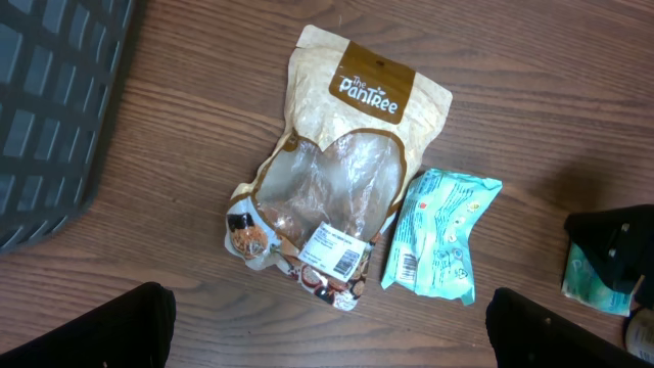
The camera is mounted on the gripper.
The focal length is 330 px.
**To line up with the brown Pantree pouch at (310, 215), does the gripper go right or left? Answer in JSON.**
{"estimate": "left"}

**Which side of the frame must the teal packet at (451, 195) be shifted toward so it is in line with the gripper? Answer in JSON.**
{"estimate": "left"}

